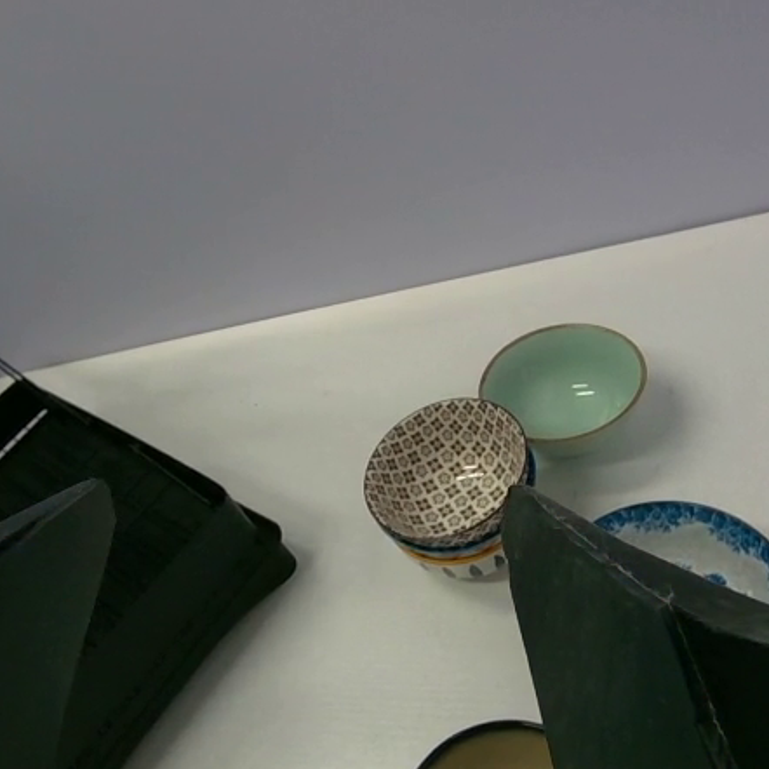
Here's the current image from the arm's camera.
Operator: Direction check: does moving the mint green bowl at column 569, row 381 to the blue-and-white bowl at column 705, row 540 mean going left or right in the image?
Robot: right
Operator: Direction to move the lattice-patterned bowl at column 442, row 474 so it's aligned with the gripper (right/left, image frame)?
Robot: left
Operator: To bring the mint green bowl at column 569, row 381 over to the blue-and-white bowl at column 705, row 540, does the robot need to move it down or up in the image?
Robot: down
